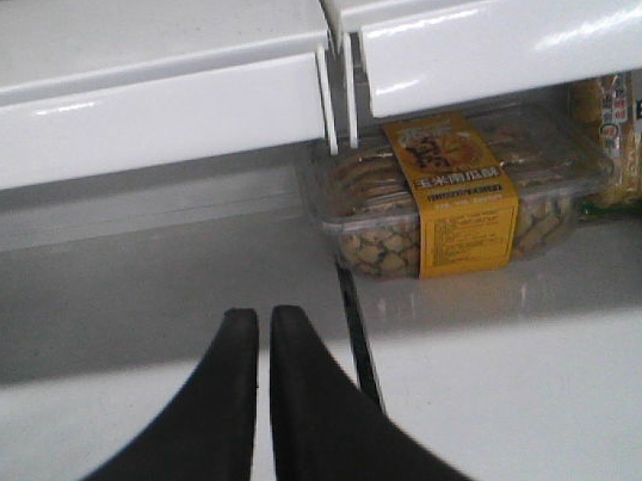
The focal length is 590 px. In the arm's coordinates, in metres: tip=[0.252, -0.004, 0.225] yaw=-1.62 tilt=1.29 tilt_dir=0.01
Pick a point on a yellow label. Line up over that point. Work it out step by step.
Yellow label: at (452, 192)
Going straight down, the gripper lands at: (259, 353)
Offset right in the picture ≈ 0.117 m
Offset up in the picture ≈ 0.291 m
Picture right, in the arm's axes = (cos(yaw), sin(yaw)) = (cos(-1.62), sin(-1.62)) = (-0.049, -0.999)
Picture up, in the arm's axes = (-sin(yaw), cos(yaw)) = (0.999, -0.049)
Move = offset right × picture right + offset up × picture up = 0.117 × (-0.049, -0.999) + 0.291 × (0.999, -0.049) = (0.285, -0.131) m
Target = tip + move = (0.252, -0.004) + (0.285, -0.131) = (0.537, -0.135) m
Distance to move = √(0.285² + (-0.131)²) = 0.314 m
Lined up already (within 0.02 m)? 0.314 ≥ 0.02, so no
